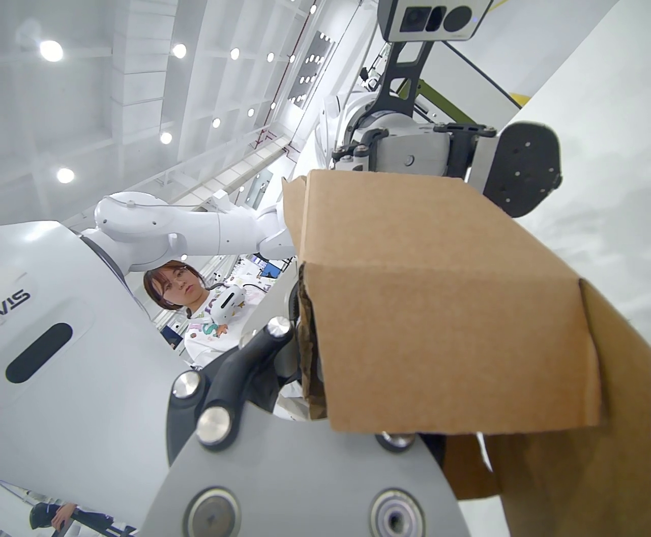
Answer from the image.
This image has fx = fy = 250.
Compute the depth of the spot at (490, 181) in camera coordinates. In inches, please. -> 6.4 in
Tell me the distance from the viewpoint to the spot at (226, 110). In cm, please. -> 486.1 cm
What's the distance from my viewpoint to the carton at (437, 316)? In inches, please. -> 2.4 in
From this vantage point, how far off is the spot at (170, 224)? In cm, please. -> 41.5 cm
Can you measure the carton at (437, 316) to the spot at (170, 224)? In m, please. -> 0.469 m
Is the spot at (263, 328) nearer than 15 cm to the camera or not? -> Yes
